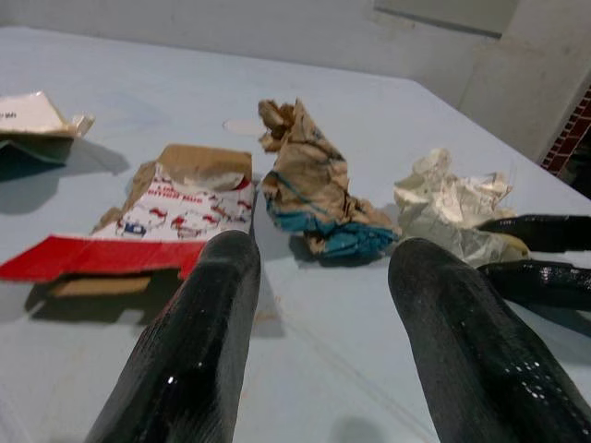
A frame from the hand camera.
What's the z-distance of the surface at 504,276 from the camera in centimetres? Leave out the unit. 22.7
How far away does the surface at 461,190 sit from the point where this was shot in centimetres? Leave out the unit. 30.0
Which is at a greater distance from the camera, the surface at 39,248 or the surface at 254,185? surface at 254,185
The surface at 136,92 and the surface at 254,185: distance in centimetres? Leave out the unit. 24.6
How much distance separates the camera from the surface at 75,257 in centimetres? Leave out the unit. 17.9
